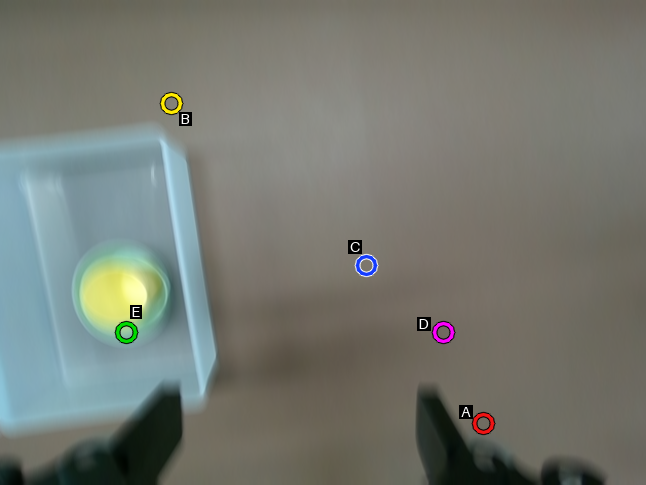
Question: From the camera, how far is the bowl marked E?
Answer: 51.0 cm.

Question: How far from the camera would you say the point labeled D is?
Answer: 57.0 cm.

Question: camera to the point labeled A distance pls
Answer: 58.6 cm.

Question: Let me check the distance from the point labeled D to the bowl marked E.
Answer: 43.0 cm.

